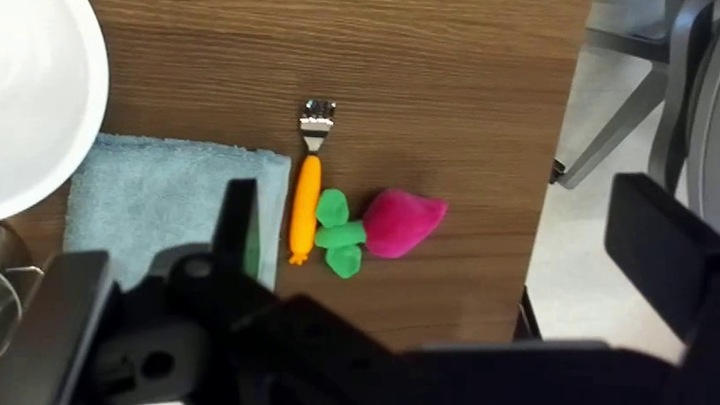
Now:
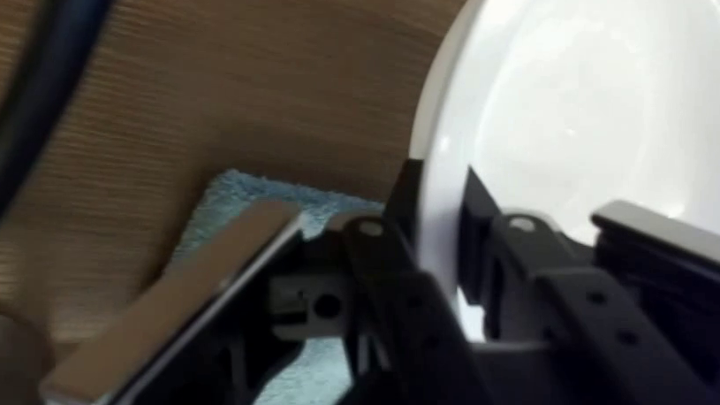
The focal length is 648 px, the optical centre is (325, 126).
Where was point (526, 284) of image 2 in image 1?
on the gripper
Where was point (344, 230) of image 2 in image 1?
on the gripper
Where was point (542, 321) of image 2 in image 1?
on the gripper
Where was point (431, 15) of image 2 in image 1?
[210, 19]
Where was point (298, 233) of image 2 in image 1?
on the gripper
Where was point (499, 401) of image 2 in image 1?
on the gripper
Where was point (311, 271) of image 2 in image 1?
on the gripper
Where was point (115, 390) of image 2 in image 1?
on the gripper
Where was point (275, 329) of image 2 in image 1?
on the gripper
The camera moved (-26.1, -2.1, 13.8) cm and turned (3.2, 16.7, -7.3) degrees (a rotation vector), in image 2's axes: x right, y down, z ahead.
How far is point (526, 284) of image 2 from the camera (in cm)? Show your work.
In image 1: it moves with the camera, so can't triangulate
Estimated depth ≈ 10.8 cm
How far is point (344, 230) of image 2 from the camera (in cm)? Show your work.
In image 1: it moves with the camera, so can't triangulate
Estimated depth ≈ 12.6 cm
